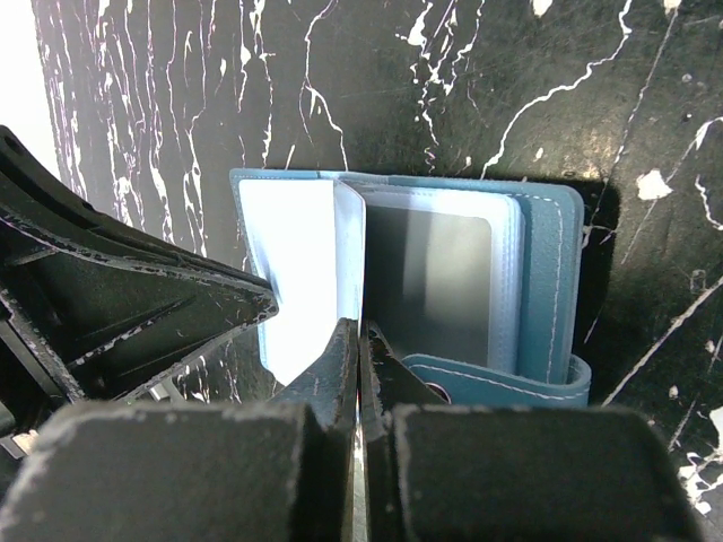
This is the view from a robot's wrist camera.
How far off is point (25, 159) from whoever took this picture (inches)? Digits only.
6.3
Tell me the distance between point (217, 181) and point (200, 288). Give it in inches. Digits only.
3.3
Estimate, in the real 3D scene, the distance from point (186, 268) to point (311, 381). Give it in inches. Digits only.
3.9
